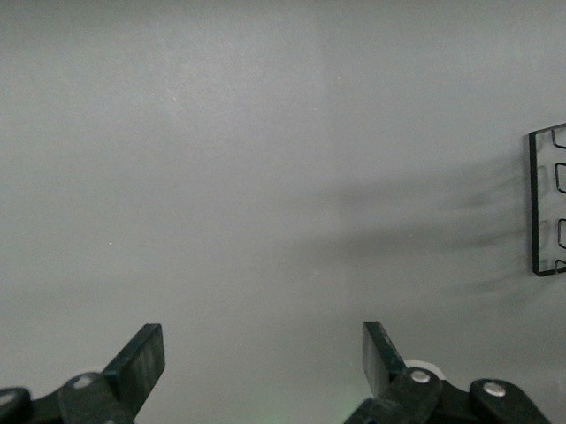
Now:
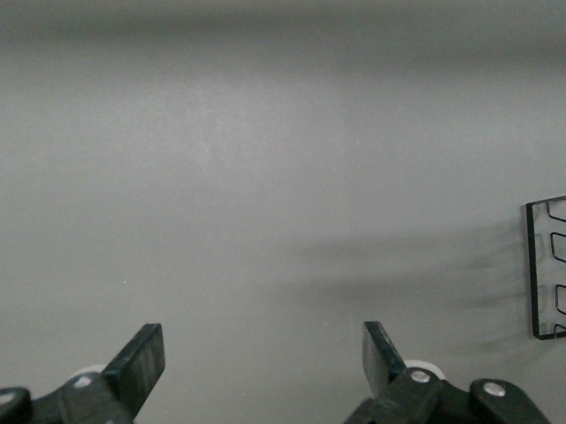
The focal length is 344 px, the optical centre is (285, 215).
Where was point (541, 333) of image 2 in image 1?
[541, 270]
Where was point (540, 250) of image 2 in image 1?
[543, 183]
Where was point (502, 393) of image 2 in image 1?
on the gripper
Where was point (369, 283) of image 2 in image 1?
[359, 229]
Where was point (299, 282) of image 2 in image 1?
[286, 232]
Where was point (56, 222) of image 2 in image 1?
[30, 187]
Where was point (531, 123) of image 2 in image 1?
[538, 37]
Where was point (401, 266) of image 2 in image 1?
[393, 209]
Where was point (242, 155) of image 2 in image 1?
[213, 100]
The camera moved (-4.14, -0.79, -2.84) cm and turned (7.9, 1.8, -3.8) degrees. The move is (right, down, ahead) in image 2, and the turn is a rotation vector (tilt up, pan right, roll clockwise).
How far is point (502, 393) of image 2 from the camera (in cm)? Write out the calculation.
Same point in image 1: it moves with the camera, so can't triangulate
Depth ~ 9.4 cm
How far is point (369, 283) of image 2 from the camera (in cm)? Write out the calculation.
Same point in image 1: (359, 229)
Lens distortion: small
Corrected for the turn = (359, 229) rotated by (-7.9, -1.8, 3.8) degrees = (346, 281)
Parallax in x = 346 - 369 = -23 px
Pixels from centre = 346 - 285 = 61 px
Depth = (focal length * move right - pixels from centre * move ahead) / parallax = (344 * (-4.14) - 61 * (-2.84)) / (-23) = (-1424.16 - (-173.24)) / (-23) = -1250.92 / (-23) = 54.4 cm
